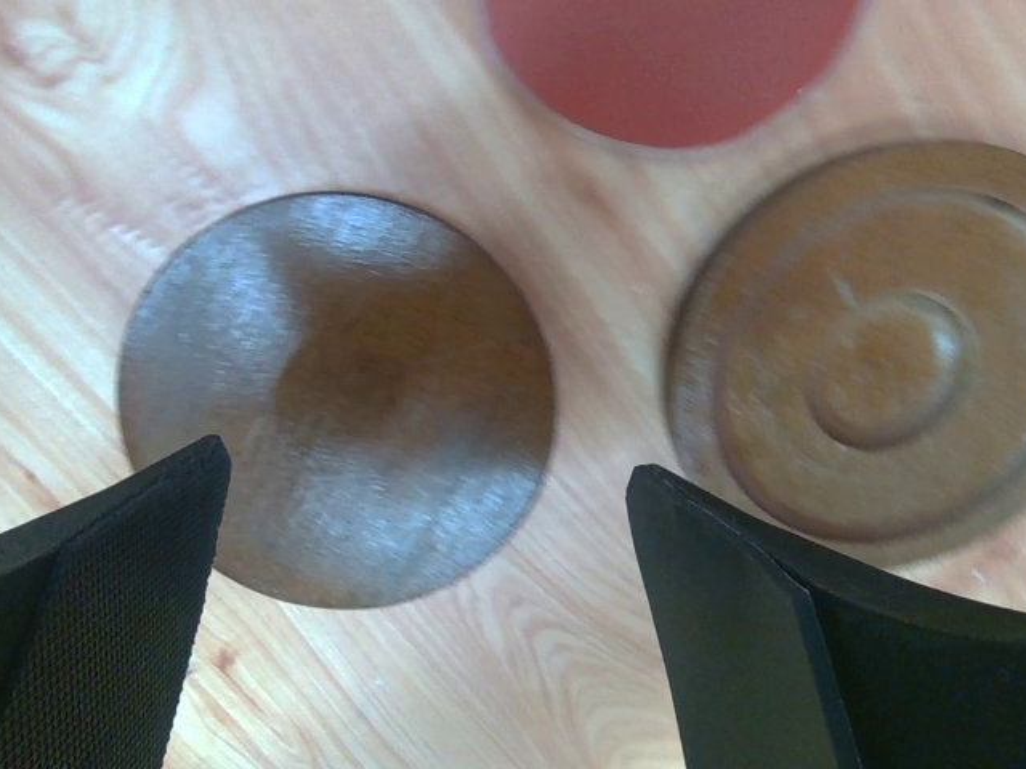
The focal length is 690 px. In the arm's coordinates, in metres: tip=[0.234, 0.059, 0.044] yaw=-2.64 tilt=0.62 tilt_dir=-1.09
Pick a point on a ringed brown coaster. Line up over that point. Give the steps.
Ringed brown coaster: pixel (334, 340)
Spot straight below the gripper: (425, 429)
Gap right in the image ≈ -0.024 m
Gap up in the image ≈ 0.023 m
Image right, in the arm's axes = (cos(yaw), sin(yaw)) = (cos(-2.64), sin(-2.64)) = (-0.877, -0.481)
Image up, in the arm's axes = (-sin(yaw), cos(yaw)) = (0.481, -0.877)
Move = gap right × image right + gap up × image up = -0.024 × (-0.877, -0.481) + 0.023 × (0.481, -0.877) = (0.032, -0.009) m
Target = tip + move = (0.234, 0.059) + (0.032, -0.009) = (0.266, 0.050) m
Length of the move = √(0.032² + (-0.009)²) = 0.033 m
Lined up already (within 0.02 m)? 0.033 ≥ 0.02, so no
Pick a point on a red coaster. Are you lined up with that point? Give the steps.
Red coaster: pixel (664, 72)
Spot straight below the gripper: (425, 429)
Gap right in the image ≈ 0.053 m
Gap up in the image ≈ 0.088 m
Image right, in the arm's axes = (cos(yaw), sin(yaw)) = (cos(-2.64), sin(-2.64)) = (-0.877, -0.481)
Image up, in the arm's axes = (-sin(yaw), cos(yaw)) = (0.481, -0.877)
Move = gap right × image right + gap up × image up = 0.053 × (-0.877, -0.481) + 0.088 × (0.481, -0.877) = (-0.004, -0.103) m
Target = tip + move = (0.234, 0.059) + (-0.004, -0.103) = (0.230, -0.044) m
Length of the move = √((-0.004)² + (-0.103)²) = 0.103 m
Lined up (within 0.02 m)? 0.103 ≥ 0.02, so no
